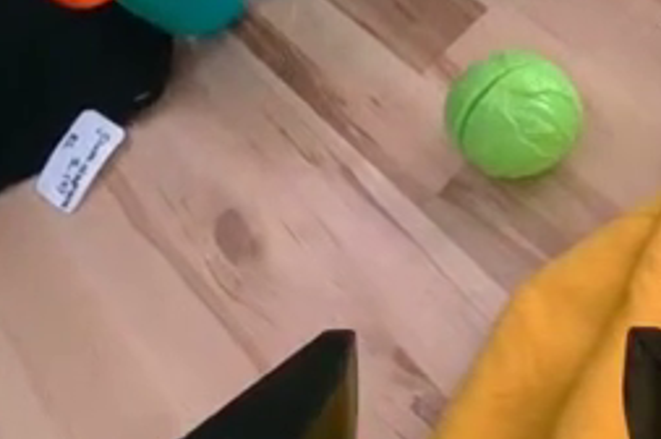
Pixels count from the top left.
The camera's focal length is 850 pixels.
(1) With pixel columns counted from the left edge, is the centre column minus the green ball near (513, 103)'s column positive or negative?
Solution: Negative.
(2) Suppose a light puff of air blows the white tag near (95, 137) slightly toward the camera's right. Do the white tag near (95, 137) and the green ball end up closer together or further apart?
Solution: Closer together.
